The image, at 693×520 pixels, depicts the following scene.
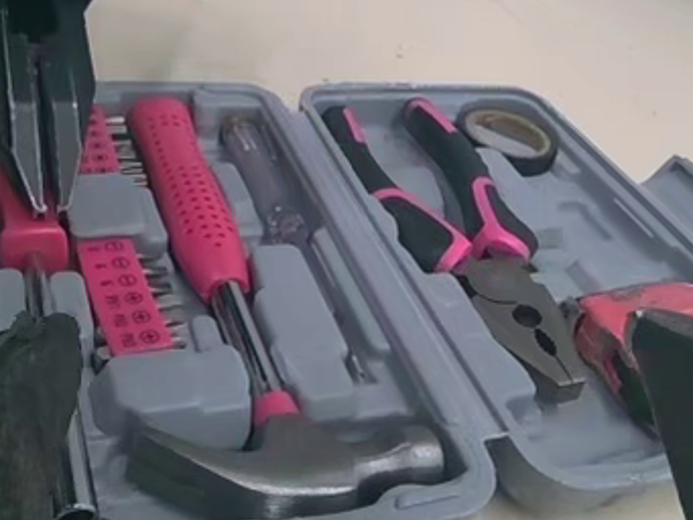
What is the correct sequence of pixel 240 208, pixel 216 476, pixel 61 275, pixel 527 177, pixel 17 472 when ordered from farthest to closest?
pixel 527 177 → pixel 240 208 → pixel 61 275 → pixel 216 476 → pixel 17 472

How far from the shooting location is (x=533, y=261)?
279 mm

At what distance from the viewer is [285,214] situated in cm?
26.8

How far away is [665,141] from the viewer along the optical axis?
416 mm

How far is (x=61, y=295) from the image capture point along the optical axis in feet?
0.694

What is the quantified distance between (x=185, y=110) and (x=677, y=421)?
0.779 ft

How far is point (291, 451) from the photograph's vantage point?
0.191 metres

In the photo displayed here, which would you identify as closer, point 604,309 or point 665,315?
point 665,315

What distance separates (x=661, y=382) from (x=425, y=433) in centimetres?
11.2

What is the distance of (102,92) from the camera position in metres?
0.288

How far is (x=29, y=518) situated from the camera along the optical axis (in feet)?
0.251

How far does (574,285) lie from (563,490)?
91mm

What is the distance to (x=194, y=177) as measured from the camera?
10.22 inches

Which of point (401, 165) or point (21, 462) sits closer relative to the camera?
point (21, 462)

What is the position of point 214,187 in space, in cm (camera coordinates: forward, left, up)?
(26.3, 4.4, 2.4)

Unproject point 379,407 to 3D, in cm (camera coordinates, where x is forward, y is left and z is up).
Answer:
(21.1, -0.8, -3.8)

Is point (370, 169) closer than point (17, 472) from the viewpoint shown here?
No

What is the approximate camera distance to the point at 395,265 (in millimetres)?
256

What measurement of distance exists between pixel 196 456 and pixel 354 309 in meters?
0.072

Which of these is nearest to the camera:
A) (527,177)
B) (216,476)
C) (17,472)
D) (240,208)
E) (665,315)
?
(17,472)

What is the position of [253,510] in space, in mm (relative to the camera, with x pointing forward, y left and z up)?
(179, 21, -56)

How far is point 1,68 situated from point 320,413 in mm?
133

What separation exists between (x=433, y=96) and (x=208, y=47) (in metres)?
0.112
